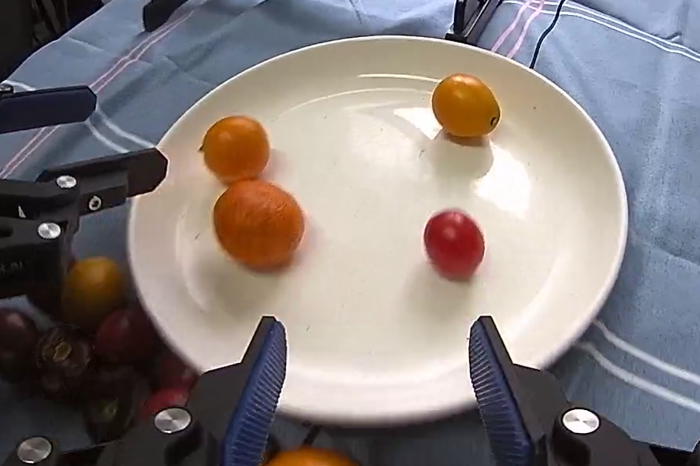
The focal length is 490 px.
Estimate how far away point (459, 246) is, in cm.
21.6
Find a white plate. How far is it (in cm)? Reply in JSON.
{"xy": [566, 301], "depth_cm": 19.8}
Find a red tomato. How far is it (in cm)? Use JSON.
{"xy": [453, 243], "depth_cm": 21.6}
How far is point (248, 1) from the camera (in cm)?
46.3
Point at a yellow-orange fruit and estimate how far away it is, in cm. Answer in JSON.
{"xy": [465, 105], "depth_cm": 27.1}
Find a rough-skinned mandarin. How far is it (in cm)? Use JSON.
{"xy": [258, 223], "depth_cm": 21.7}
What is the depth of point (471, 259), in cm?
21.8
